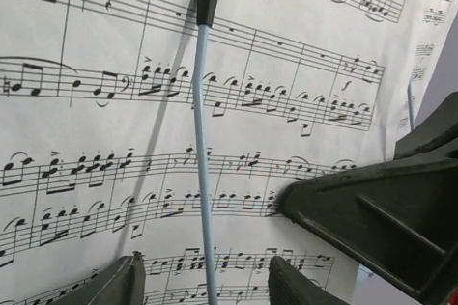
- Should the hand be moved left or right to match up with the page @ x=39, y=117?
[A] right
[B] left
- B
